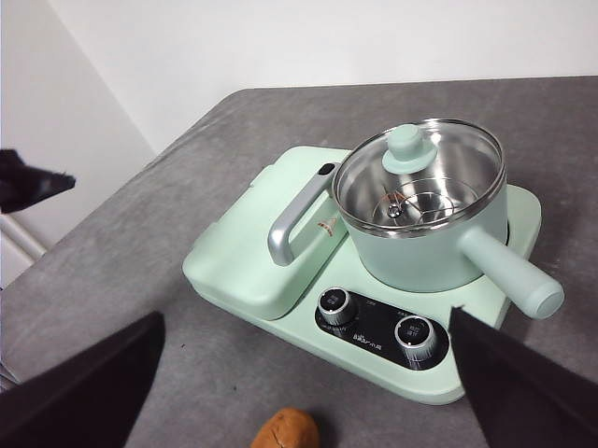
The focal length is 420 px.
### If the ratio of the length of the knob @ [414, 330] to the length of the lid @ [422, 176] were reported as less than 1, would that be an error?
no

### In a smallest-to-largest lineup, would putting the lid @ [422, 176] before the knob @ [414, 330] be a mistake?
yes

